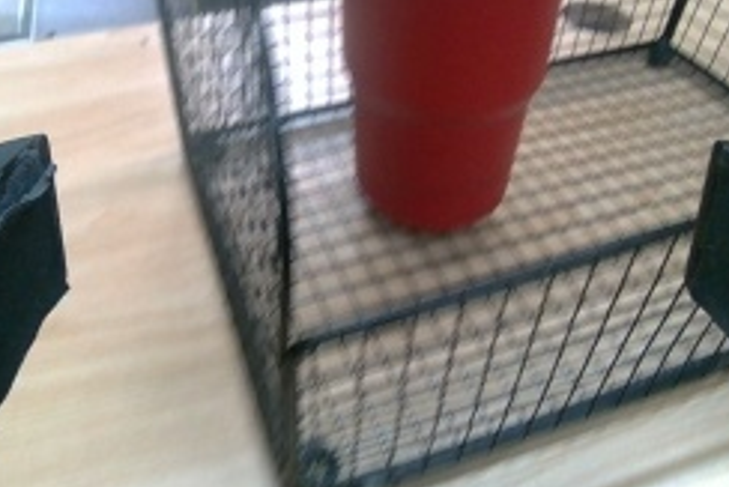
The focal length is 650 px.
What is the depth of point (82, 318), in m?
0.275
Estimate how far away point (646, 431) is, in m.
0.234
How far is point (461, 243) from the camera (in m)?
0.301
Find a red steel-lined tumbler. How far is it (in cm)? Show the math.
Position in the image: (449, 49)
Opposite edges: (345, 53), (551, 53)
Apparent size = 551 - 345 = 206 px
True size ~ 7.8 cm
Depth = focal length * true size / apparent size = 650 * 7.8 / 206 = 24.6 cm
